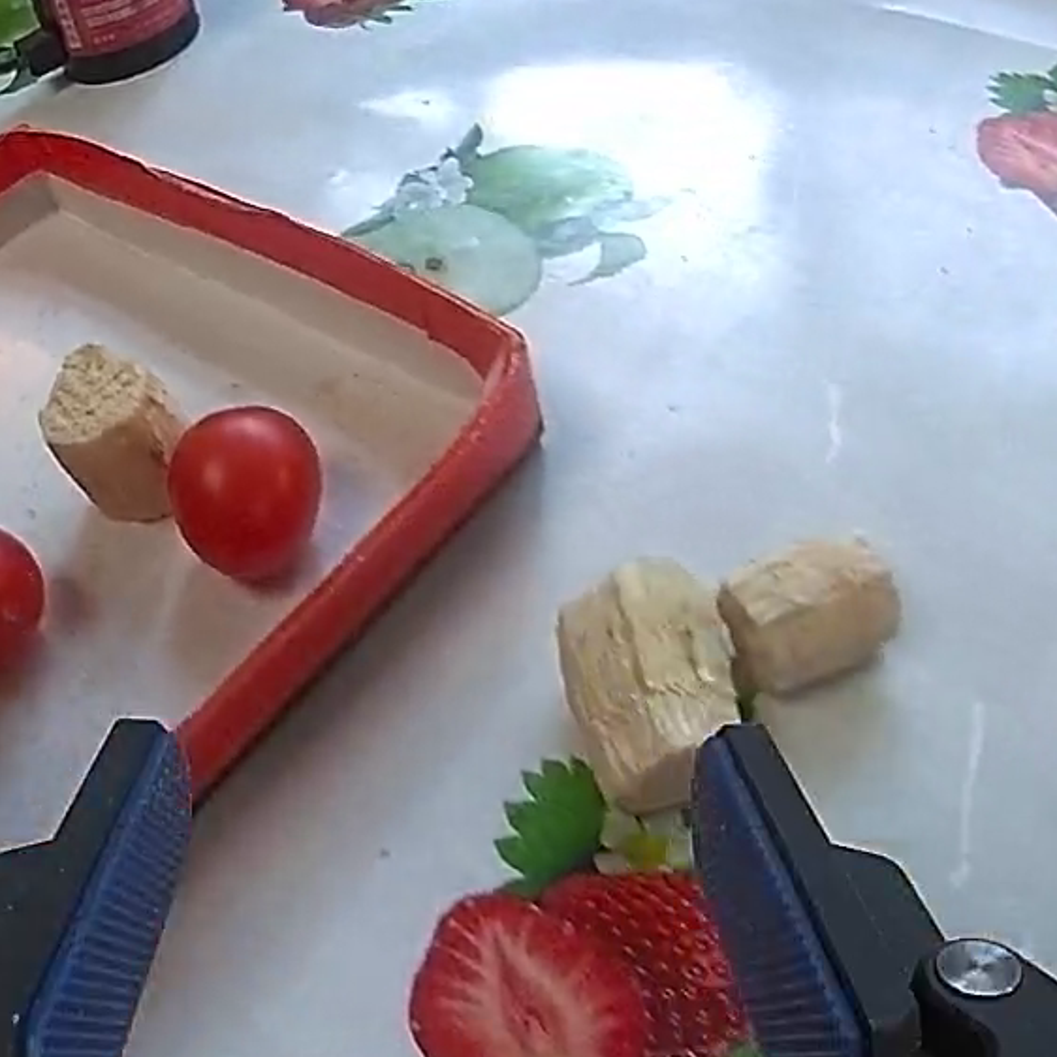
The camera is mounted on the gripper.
Find the real distance, not the image one, between the small chunk at (104, 422) and the red tomato at (239, 465). I need it in millimeters.
Answer: 33 millimetres
is the red tomato at (239, 465) thinner than 60 millimetres across
Answer: Yes
Estimate the camera's range to the red tomato at (239, 465). I need it in millimeters.
Answer: 223 millimetres
Range to the small chunk at (104, 422), in millimeters?
Answer: 232 millimetres
